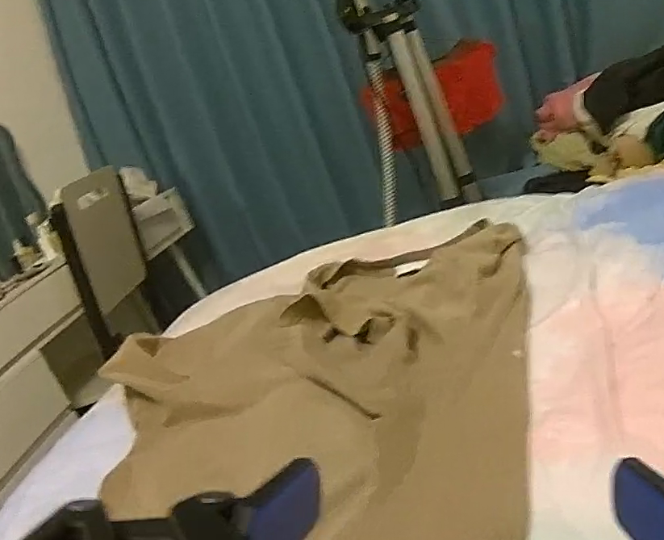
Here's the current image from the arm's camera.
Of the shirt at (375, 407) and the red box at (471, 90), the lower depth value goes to the shirt.
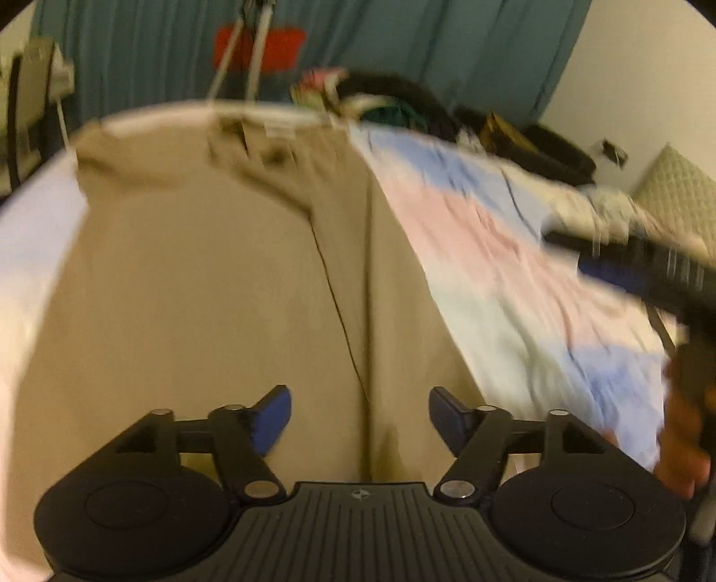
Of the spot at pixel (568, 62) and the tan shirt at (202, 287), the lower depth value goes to the tan shirt at (202, 287).
